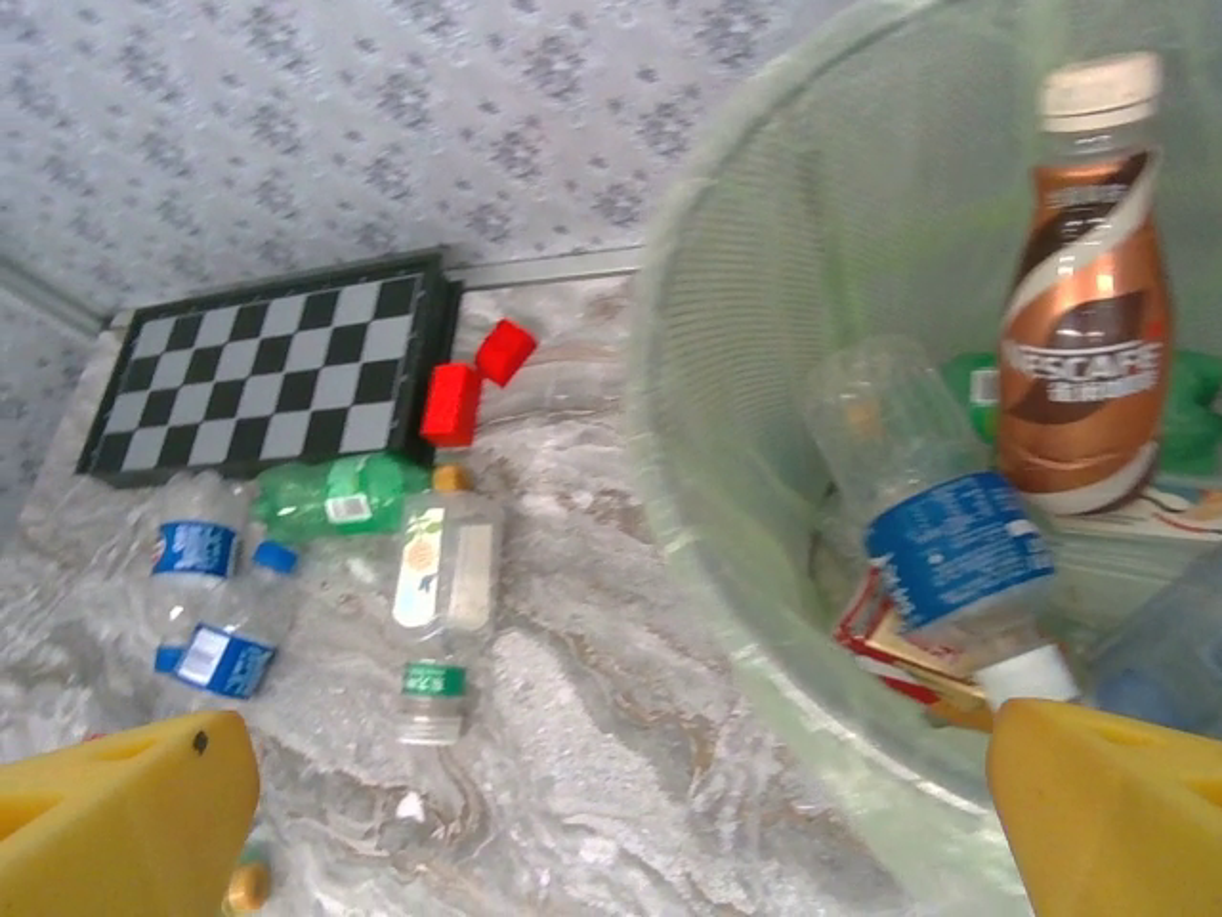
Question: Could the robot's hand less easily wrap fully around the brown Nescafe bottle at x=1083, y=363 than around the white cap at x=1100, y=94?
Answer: yes

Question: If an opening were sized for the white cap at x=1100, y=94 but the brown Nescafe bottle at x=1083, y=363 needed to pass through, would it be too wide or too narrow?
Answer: too narrow

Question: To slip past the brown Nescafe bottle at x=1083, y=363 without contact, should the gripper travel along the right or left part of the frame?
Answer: left

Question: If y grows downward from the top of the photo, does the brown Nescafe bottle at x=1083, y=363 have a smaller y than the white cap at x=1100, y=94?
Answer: no

